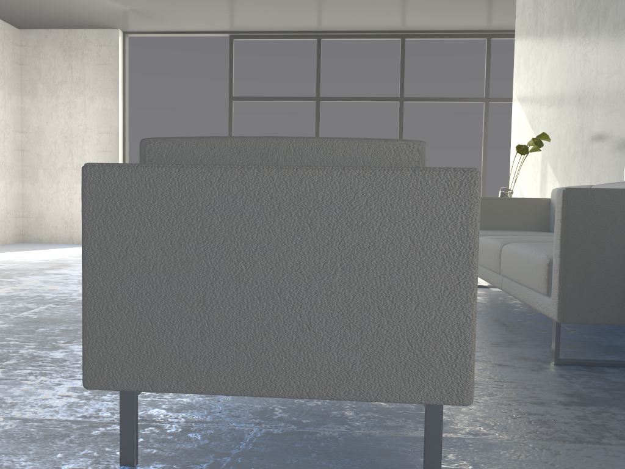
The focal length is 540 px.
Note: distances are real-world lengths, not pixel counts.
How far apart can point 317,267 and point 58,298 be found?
91.1 inches

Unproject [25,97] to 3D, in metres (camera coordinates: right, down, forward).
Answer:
(-3.37, -1.61, 6.35)

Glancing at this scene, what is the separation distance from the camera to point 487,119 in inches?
242

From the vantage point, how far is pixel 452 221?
3.21 feet

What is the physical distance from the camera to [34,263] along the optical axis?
4.42 m

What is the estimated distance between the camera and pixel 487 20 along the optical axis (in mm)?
5729

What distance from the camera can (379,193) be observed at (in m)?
0.98

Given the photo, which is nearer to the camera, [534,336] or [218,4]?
[534,336]

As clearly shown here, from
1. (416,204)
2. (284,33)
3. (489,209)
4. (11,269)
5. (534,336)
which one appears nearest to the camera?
(416,204)

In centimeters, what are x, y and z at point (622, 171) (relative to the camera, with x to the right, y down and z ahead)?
(173, -35, 301)

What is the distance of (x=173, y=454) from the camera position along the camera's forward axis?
1.12 metres

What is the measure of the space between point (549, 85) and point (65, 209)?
5309 millimetres

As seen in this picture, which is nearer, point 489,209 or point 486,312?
point 486,312

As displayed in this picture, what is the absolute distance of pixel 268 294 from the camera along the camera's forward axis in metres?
1.01

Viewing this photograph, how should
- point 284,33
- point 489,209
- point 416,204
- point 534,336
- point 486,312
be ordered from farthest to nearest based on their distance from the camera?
point 284,33 > point 489,209 > point 486,312 > point 534,336 > point 416,204

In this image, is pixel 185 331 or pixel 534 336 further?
pixel 534 336

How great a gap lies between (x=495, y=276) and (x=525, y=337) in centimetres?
38

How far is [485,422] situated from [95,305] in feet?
3.08

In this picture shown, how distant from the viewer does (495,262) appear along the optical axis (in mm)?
2467

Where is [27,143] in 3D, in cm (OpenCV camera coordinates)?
(-337, -107, 639)

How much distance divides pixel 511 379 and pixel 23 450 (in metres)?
1.32

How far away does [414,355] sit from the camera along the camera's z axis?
100 centimetres

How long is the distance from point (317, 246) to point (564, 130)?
3.46 metres
